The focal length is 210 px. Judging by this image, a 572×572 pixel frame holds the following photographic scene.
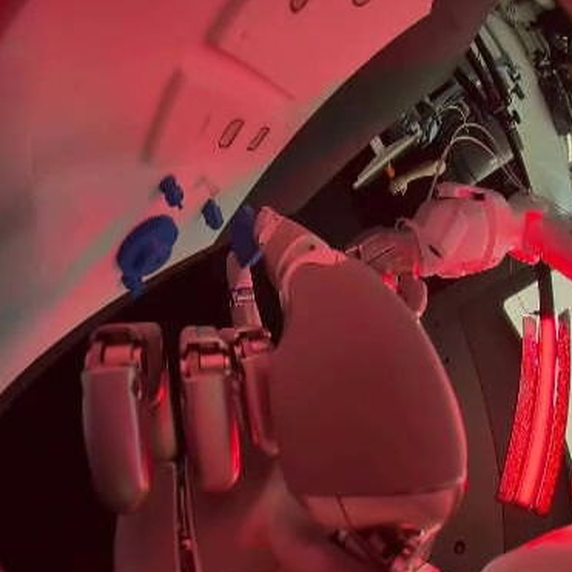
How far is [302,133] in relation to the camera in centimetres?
22.6

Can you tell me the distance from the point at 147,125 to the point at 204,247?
242 mm

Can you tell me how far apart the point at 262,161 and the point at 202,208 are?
79 mm

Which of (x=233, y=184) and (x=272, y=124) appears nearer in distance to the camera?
(x=272, y=124)

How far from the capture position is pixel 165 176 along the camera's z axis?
128 mm

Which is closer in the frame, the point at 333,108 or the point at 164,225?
the point at 164,225

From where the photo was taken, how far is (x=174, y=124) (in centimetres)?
9.2

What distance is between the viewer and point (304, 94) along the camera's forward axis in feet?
0.503

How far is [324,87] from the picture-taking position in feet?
0.531

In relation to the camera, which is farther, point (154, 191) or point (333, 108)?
point (333, 108)

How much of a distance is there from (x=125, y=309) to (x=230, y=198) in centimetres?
20.4

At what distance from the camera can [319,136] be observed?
26.8 centimetres

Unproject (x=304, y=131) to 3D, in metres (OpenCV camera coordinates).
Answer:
(0.021, -0.148, 0.225)

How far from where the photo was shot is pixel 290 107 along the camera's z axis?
0.159 metres

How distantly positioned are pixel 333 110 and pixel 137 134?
220 millimetres

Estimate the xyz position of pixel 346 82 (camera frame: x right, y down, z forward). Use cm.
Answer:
(6.1, -17.1, 17.5)

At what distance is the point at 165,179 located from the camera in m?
0.130

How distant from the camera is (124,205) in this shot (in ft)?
0.372

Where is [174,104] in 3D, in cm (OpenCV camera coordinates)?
(-5.6, -7.4, 8.3)

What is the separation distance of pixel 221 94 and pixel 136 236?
109 millimetres
